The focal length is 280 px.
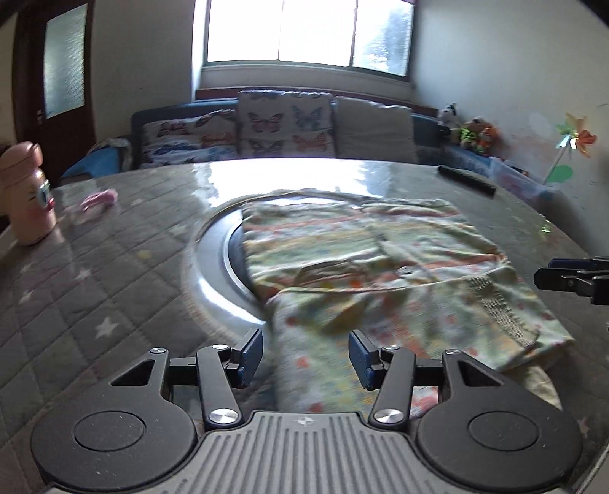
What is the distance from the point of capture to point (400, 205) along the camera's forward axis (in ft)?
1.38

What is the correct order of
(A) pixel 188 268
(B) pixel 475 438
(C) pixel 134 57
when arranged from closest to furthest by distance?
1. (B) pixel 475 438
2. (A) pixel 188 268
3. (C) pixel 134 57

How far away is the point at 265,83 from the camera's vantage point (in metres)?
2.08

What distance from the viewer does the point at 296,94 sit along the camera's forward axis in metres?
1.54

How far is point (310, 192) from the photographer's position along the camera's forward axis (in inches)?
17.20

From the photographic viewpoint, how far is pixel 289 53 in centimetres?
208.4

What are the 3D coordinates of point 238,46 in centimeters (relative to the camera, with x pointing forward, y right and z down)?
(193.8, -62.8, -199.3)

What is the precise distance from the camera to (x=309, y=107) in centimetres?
158.7

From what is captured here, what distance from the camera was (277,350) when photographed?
18.2 cm

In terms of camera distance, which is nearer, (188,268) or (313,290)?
(313,290)

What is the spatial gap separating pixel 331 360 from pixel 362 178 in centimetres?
41.9

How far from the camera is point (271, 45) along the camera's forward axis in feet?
6.57

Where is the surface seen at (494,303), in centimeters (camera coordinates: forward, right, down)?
(23.4, 18.5, 3.7)

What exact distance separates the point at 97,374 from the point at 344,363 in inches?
7.26

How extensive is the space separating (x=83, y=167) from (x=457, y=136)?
2.46m

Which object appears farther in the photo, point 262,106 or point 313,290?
point 262,106

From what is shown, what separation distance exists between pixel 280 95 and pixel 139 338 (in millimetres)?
1741
